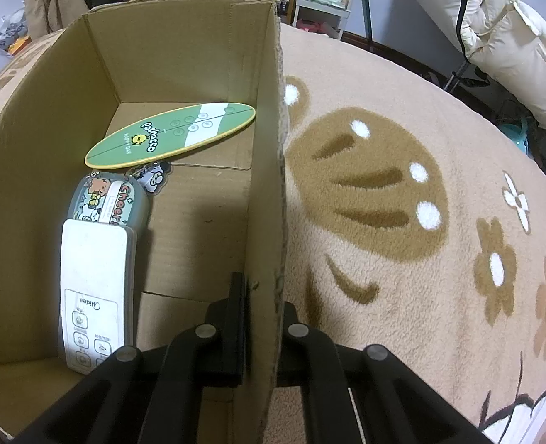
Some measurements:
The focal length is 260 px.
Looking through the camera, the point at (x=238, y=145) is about 8 inches away.
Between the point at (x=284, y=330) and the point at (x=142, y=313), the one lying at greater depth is the point at (x=142, y=313).
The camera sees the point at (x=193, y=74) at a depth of 7 inches.
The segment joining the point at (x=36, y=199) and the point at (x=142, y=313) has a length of 4 inches.
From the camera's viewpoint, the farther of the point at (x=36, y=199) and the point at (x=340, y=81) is the point at (x=340, y=81).
